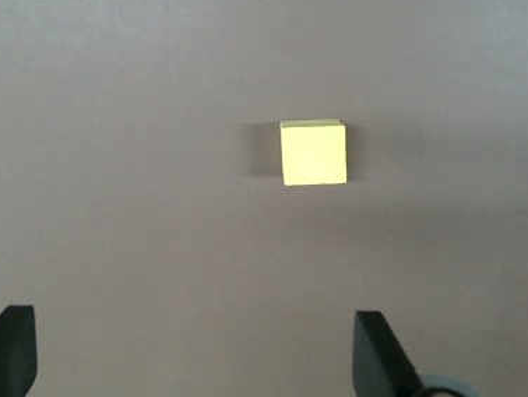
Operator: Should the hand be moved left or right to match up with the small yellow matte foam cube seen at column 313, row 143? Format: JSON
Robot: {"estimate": "right"}
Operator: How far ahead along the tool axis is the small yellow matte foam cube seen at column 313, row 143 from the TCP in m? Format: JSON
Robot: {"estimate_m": 0.382}
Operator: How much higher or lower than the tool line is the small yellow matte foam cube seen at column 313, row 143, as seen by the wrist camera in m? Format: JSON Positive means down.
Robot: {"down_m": -0.020}
